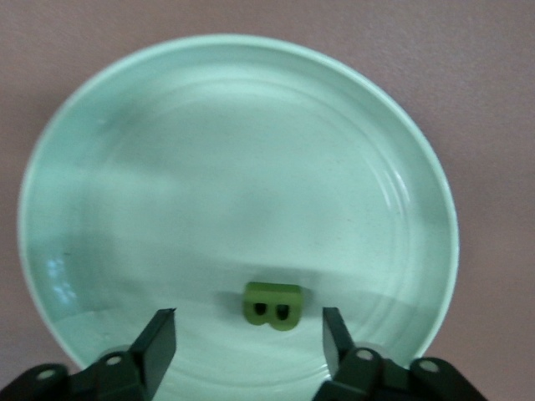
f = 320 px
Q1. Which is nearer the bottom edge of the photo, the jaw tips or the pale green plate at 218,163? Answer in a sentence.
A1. The jaw tips are nearer the bottom of the photo than the pale green plate at 218,163.

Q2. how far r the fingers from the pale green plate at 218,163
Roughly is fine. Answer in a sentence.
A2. The distance from the fingertips to the pale green plate at 218,163 is 3 in.

